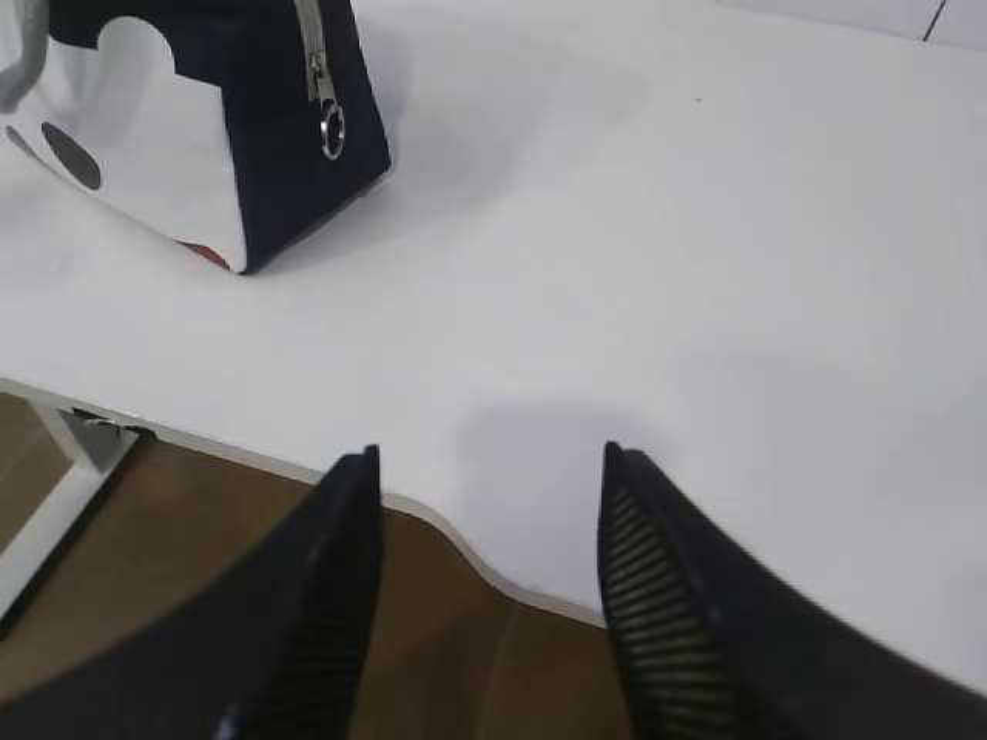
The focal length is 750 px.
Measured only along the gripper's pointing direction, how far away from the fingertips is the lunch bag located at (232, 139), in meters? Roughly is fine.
~0.29 meters

